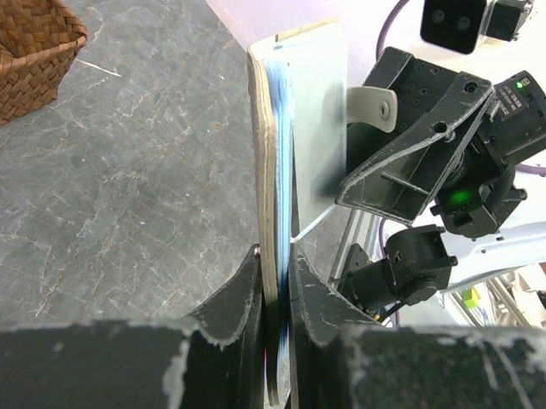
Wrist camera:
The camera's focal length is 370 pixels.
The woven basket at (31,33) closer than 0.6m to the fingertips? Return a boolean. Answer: True
